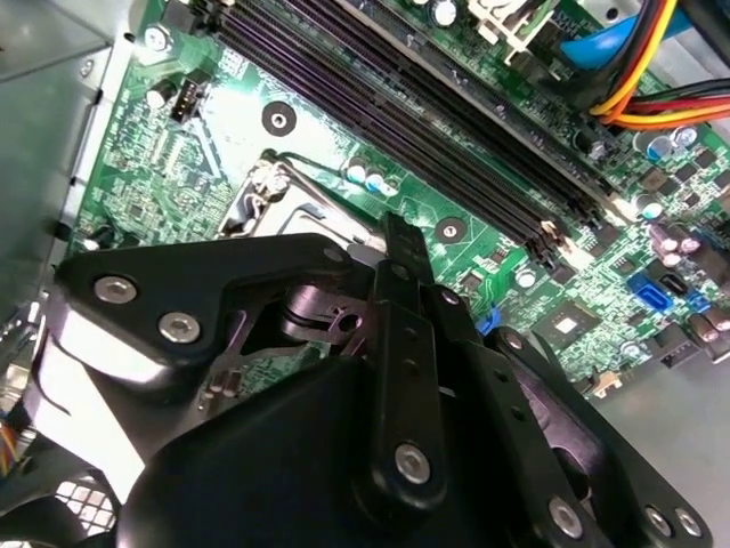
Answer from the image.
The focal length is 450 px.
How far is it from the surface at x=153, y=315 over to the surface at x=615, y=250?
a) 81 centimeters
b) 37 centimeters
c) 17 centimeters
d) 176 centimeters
c) 17 centimeters

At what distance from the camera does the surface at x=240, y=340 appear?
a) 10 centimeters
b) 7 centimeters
a) 10 centimeters

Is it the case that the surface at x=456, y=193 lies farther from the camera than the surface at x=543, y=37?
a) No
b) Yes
b) Yes

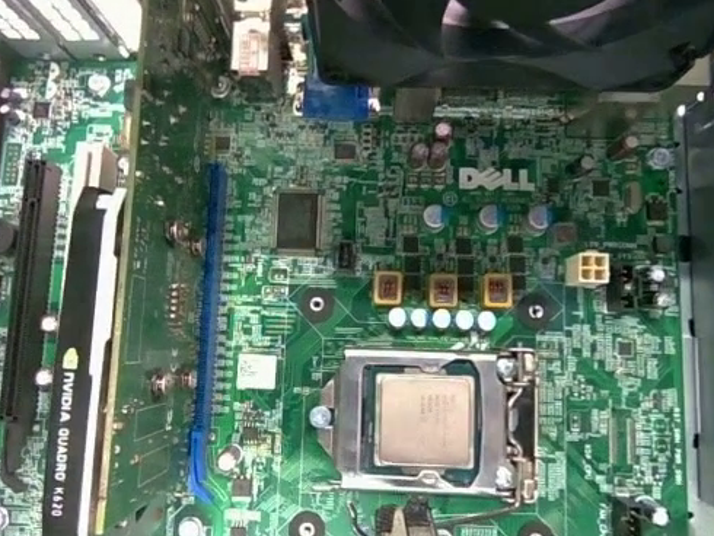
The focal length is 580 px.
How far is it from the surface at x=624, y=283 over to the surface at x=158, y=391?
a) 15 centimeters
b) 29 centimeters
a) 15 centimeters

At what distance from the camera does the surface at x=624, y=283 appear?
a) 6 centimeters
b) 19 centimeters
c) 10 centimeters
b) 19 centimeters

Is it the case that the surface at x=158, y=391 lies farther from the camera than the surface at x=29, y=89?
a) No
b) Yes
a) No

